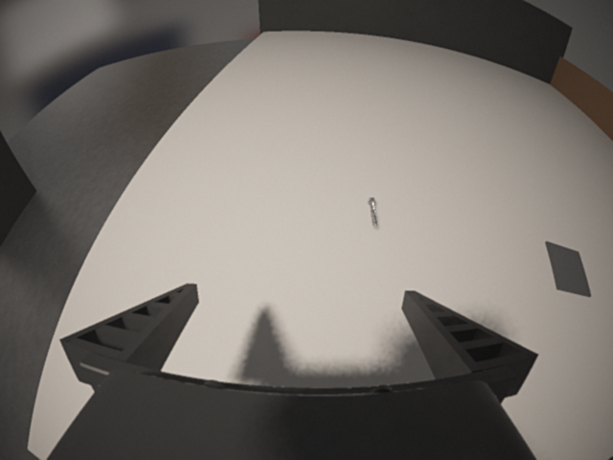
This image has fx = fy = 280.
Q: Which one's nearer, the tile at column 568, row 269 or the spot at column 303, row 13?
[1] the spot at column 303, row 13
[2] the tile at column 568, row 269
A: [2] the tile at column 568, row 269
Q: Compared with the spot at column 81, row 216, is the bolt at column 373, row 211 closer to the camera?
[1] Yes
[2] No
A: [1] Yes
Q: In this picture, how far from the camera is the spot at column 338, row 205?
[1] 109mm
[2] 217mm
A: [2] 217mm
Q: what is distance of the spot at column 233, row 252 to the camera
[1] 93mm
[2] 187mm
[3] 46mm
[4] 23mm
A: [2] 187mm
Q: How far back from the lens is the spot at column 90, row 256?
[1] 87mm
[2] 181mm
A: [2] 181mm
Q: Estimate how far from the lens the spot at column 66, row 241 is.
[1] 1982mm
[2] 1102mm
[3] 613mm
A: [2] 1102mm
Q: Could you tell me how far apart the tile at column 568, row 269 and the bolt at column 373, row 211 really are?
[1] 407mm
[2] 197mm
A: [2] 197mm
